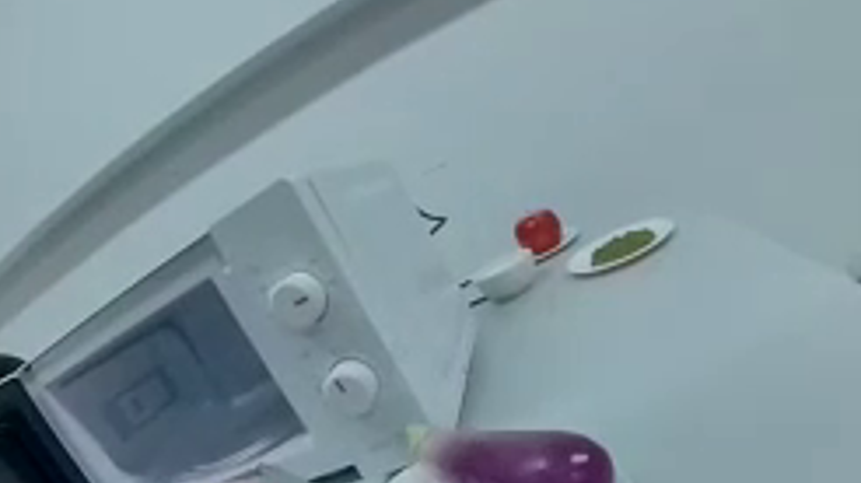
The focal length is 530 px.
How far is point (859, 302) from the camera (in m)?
0.309
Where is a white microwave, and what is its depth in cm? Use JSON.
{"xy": [306, 334], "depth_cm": 39.2}
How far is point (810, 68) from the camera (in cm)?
120.5
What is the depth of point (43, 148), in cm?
144.8
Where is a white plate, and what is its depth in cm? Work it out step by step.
Location: (656, 225)
Edge pixels: (567, 266), (673, 230)
Apparent span = √((673 − 567)² + (266 − 230)²) = 112 px
True span ≈ 15.1 cm
Depth = focal length × true span / apparent span = 530 × 15.1 / 112 = 71.5 cm
